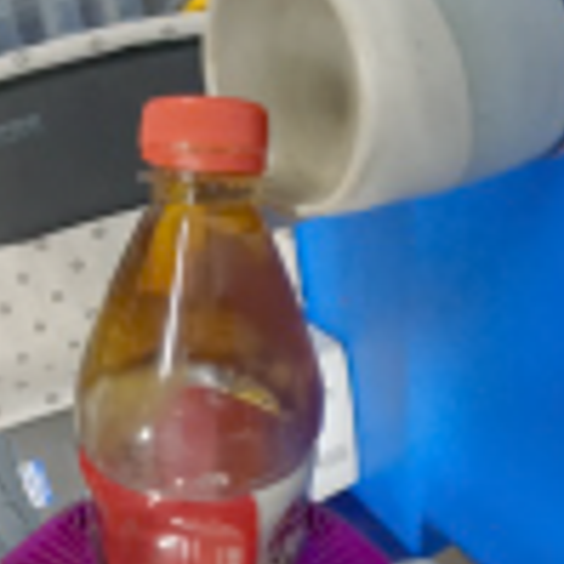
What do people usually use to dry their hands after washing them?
A towel
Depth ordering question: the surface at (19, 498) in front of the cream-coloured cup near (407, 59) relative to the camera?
No
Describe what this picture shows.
A see-through bottle with a red label and an orange-red cap stands in front of a pale, round, hollow object, with a bright blue surface to the right and a white dotted surface to the left.
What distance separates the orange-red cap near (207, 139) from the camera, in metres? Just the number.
0.088
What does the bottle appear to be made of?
It seems to be made of clear plastic.
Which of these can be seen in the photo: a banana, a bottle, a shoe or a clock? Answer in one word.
Bottle
